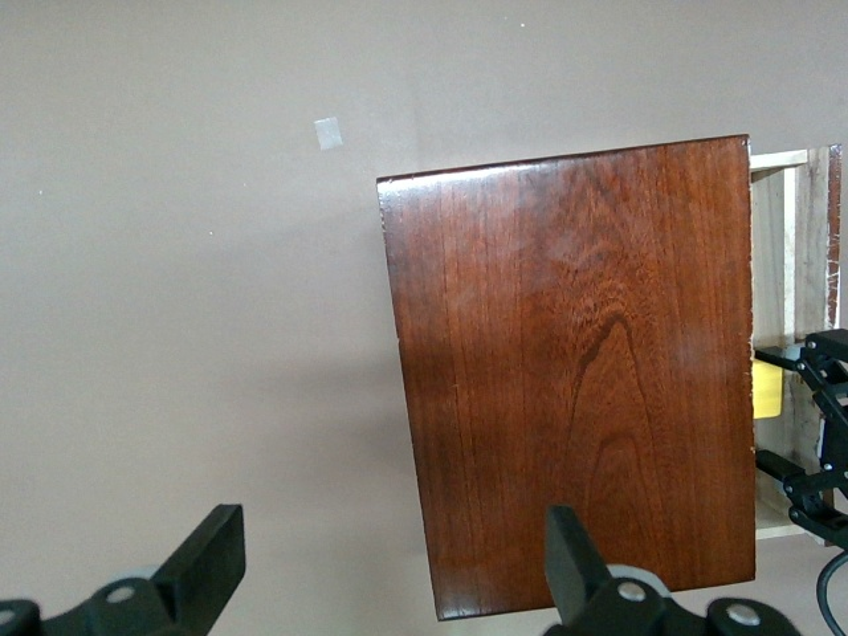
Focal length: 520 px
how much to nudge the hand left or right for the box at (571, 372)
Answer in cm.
11.4 centimeters to the right
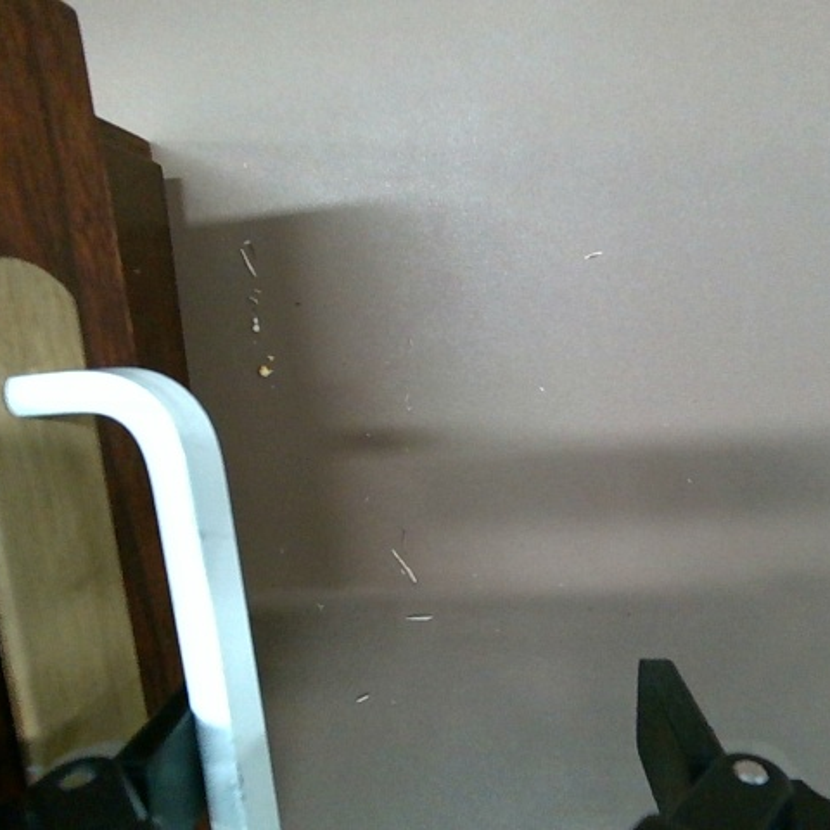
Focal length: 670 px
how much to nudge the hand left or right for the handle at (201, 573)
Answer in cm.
3.9 centimeters to the left
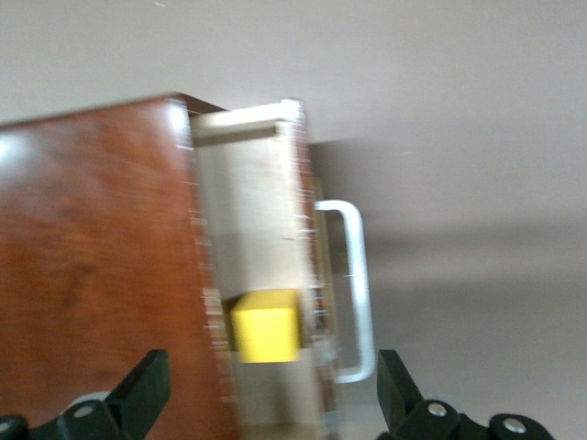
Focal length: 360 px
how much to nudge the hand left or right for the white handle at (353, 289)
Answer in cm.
8.4 centimeters to the right
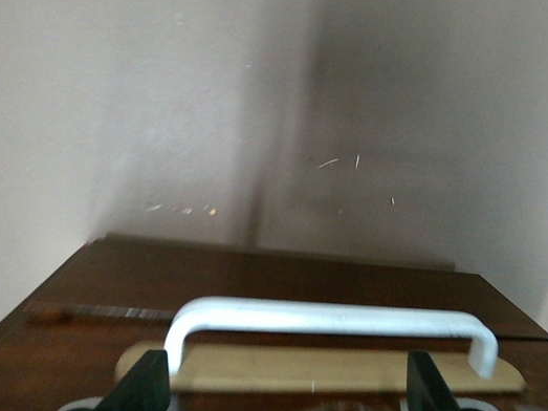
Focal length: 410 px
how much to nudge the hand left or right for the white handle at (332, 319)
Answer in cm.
1.9 centimeters to the right
